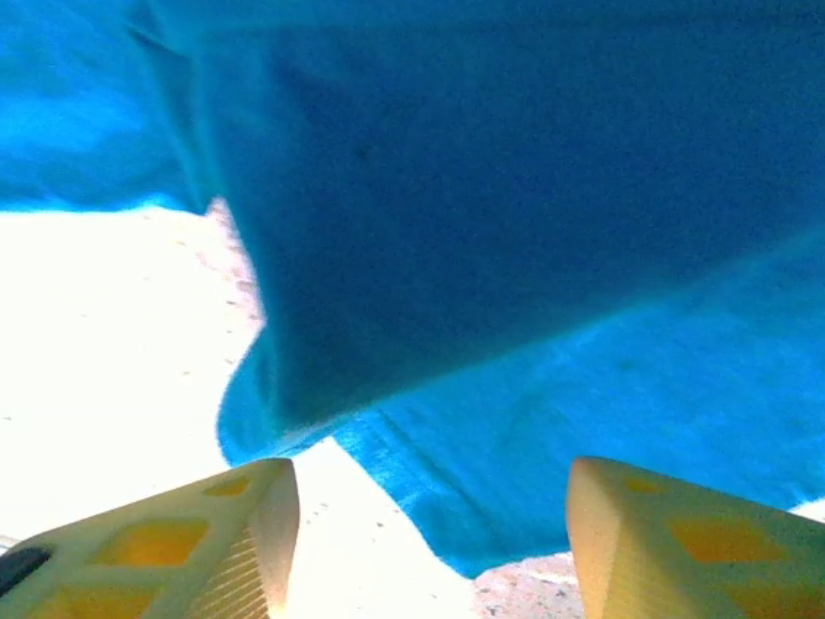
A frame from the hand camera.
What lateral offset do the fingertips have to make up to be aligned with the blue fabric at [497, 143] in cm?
1.1 right
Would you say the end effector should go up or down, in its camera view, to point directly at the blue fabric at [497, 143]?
up
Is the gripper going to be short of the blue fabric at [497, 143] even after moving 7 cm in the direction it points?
No
